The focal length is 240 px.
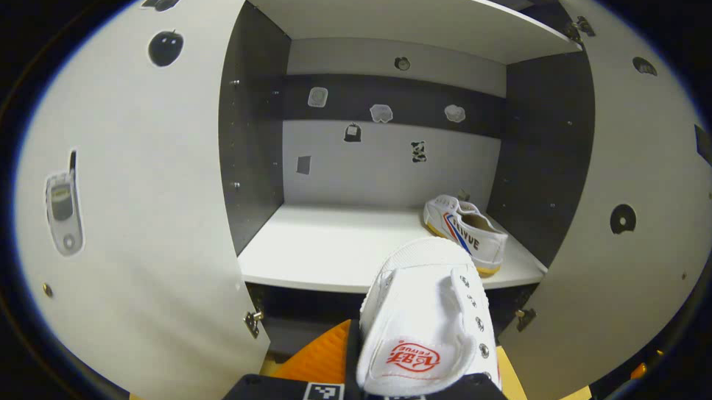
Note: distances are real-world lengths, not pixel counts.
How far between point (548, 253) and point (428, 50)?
0.51m

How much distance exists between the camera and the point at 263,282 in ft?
0.91

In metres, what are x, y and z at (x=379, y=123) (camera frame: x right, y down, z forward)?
(0.048, -0.181, 0.467)

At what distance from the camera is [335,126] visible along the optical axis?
472 mm

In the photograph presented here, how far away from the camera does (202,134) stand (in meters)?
0.18

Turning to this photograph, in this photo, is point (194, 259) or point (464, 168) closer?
point (194, 259)

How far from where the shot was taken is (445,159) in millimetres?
491

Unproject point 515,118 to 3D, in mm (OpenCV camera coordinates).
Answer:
(337, -204, 390)

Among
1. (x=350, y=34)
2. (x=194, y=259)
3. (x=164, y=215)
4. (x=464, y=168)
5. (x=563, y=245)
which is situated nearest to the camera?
(x=164, y=215)

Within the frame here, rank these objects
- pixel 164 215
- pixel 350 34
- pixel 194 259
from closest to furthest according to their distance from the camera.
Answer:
pixel 164 215
pixel 194 259
pixel 350 34

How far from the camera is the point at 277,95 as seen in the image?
0.40 meters

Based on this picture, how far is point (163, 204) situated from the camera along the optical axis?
0.455 feet

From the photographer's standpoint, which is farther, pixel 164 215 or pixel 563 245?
pixel 563 245

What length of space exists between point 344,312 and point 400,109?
48.9 centimetres

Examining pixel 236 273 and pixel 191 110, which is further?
pixel 236 273

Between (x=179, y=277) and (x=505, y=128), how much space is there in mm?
629

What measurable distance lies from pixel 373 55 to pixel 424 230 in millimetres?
422

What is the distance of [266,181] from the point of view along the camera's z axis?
41.2 cm

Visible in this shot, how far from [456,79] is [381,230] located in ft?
1.31

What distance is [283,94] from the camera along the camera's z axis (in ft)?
1.42

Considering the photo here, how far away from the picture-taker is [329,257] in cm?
33.1

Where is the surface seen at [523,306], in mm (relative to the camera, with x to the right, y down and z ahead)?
(294, 208, 294)

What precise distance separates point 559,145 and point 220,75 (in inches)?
18.79
